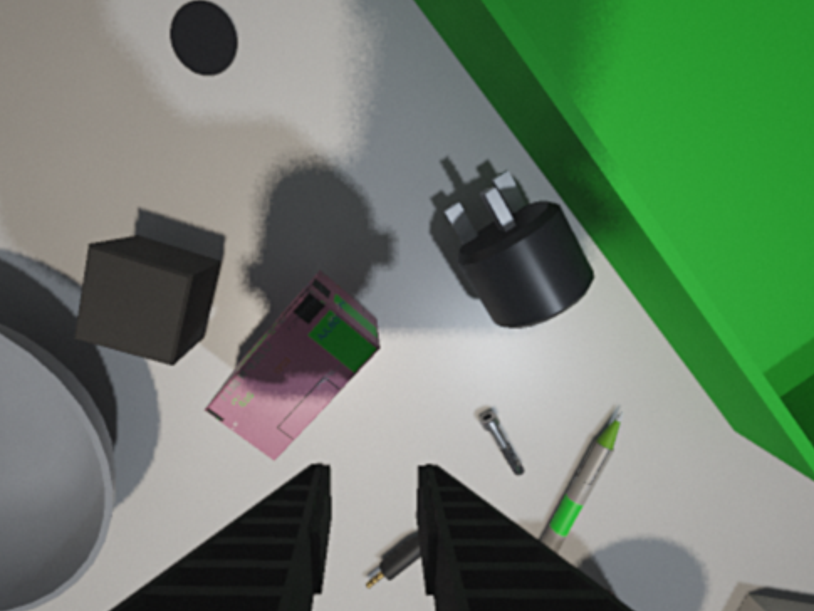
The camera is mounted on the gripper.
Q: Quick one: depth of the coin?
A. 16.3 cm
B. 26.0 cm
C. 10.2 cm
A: A. 16.3 cm
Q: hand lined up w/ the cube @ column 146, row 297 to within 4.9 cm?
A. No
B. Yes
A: A. No
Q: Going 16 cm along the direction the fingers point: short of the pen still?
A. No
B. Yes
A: A. No
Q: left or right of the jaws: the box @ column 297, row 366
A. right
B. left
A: B. left
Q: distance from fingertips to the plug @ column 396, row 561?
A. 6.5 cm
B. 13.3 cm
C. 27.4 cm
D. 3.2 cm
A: B. 13.3 cm
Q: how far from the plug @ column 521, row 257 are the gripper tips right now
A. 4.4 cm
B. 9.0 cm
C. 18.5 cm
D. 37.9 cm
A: B. 9.0 cm
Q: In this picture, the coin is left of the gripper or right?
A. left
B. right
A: A. left
